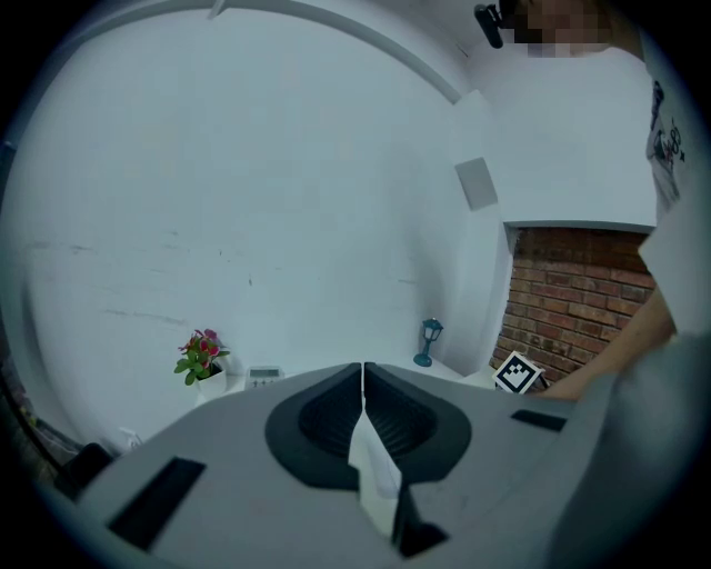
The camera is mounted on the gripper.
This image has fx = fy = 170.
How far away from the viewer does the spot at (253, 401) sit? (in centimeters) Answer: approximately 5.8 centimeters
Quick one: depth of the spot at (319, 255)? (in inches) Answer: approximately 16.8 inches
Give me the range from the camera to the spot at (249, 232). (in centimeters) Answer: approximately 34.2 centimeters
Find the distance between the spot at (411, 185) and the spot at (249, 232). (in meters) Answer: approximately 0.534 meters
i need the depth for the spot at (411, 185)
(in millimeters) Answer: approximately 532 millimeters
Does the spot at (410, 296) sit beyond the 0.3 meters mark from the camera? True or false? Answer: true
